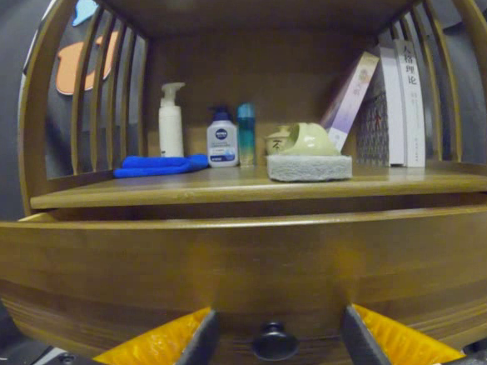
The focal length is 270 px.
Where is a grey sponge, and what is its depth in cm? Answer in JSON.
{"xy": [308, 169], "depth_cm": 22.2}
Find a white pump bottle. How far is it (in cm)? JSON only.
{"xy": [171, 136], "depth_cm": 45.7}
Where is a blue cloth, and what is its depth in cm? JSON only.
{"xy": [137, 167], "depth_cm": 40.3}
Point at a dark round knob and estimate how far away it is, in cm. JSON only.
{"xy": [275, 346], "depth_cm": 13.1}
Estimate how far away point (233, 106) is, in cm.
52.8
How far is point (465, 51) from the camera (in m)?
0.572
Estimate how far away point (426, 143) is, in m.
0.393
